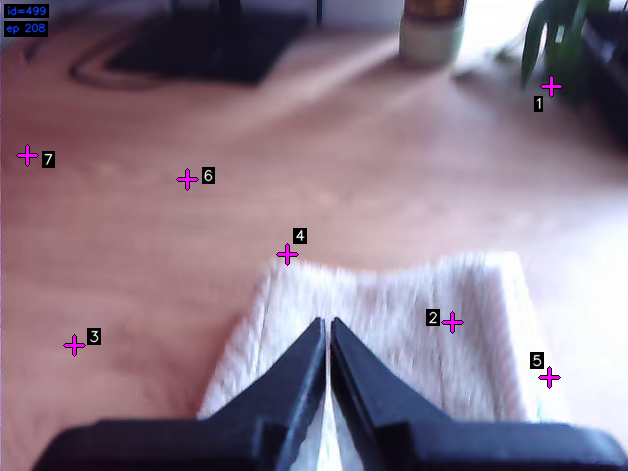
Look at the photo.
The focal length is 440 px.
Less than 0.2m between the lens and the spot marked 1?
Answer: No.
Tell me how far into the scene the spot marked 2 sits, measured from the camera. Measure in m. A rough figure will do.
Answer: 0.23m.
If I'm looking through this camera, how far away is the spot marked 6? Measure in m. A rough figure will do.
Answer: 0.33m.
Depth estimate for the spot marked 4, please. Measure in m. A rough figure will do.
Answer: 0.27m.
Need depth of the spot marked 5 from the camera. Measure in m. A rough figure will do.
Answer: 0.21m.
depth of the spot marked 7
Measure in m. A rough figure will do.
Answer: 0.36m.
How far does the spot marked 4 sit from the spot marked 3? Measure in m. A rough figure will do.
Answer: 0.12m.
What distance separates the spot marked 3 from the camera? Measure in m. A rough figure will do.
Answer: 0.23m.
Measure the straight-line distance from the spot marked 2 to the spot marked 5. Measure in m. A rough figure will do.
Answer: 0.05m.
